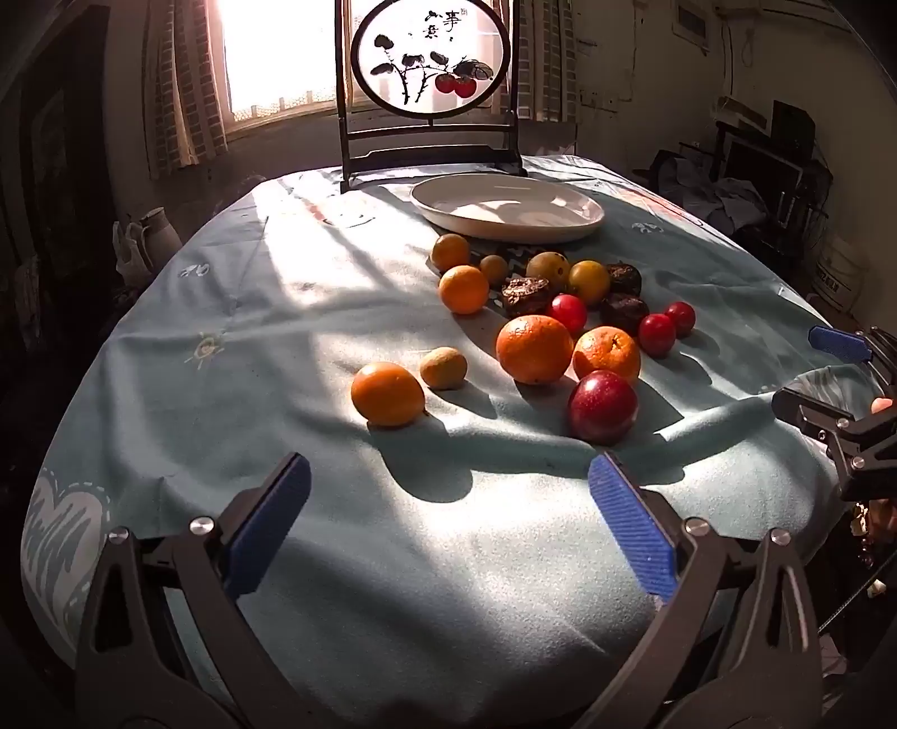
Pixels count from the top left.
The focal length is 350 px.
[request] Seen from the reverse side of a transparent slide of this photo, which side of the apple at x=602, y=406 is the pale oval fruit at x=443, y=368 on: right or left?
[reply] Right
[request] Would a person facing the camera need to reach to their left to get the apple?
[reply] Yes
